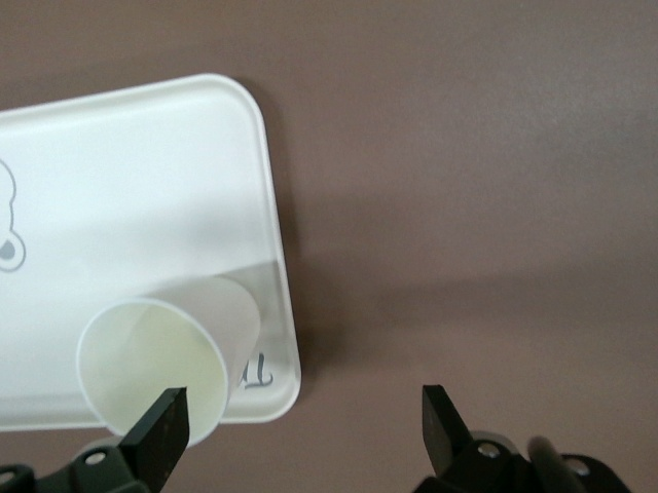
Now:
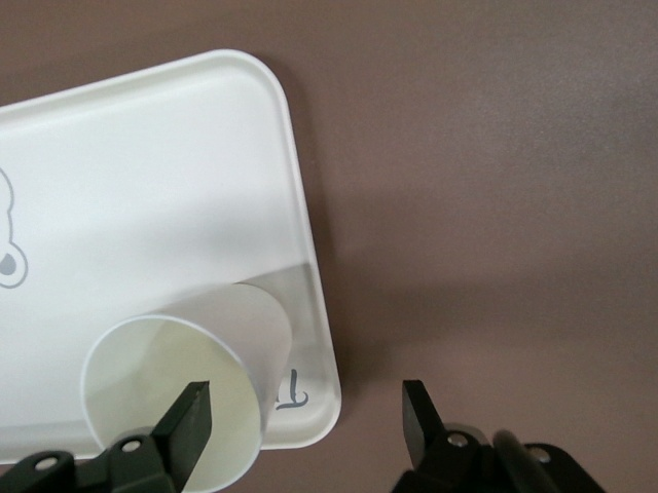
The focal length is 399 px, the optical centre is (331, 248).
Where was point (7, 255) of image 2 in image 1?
[7, 241]
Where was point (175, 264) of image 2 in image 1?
[160, 257]
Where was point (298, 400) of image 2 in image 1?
[264, 380]
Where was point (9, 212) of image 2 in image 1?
[11, 203]
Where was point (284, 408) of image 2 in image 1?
[251, 387]
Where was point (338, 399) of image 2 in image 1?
[298, 379]
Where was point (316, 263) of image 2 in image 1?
[283, 261]
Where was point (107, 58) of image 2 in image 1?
[106, 72]
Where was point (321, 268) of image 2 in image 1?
[287, 266]
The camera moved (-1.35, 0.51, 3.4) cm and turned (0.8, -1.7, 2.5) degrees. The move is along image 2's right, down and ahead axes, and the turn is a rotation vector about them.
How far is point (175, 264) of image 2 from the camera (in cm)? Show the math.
In image 1: (160, 257)
Lens distortion: small
With the camera's turn undone = (160, 257) rotated by (-0.8, 1.7, -2.5) degrees = (174, 270)
Disparity in y = 270 - 264 = 6 px, too small to triangulate
Estimated depth ≈ 23.2 cm
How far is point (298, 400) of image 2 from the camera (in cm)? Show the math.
In image 1: (264, 380)
Lens distortion: small
With the camera's turn undone = (264, 380) rotated by (-0.8, 1.7, -2.5) degrees = (282, 388)
Disparity in x = 282 - 298 = -16 px
Pixels from centre = 282 - 331 = -49 px
Depth = (focal length × move right - pixels from centre × move ahead) / disparity = (399 × (-1.35) - (-49) × 3.4) / (-16) = (-538.65 - (-166.6)) / (-16) = -372.05 / (-16) = 23.3 cm
